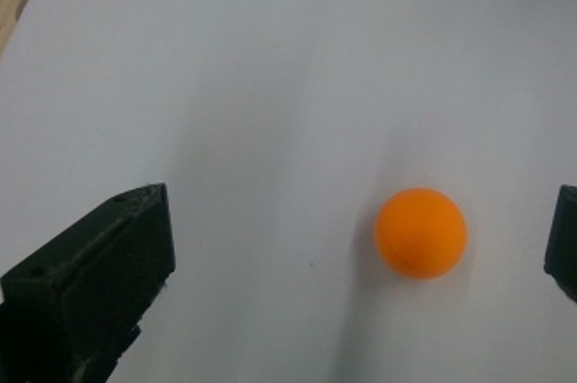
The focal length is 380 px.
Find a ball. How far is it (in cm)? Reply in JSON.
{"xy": [421, 231], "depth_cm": 15.7}
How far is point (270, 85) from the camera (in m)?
0.228
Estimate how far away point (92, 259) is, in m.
0.062
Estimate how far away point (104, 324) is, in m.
0.064
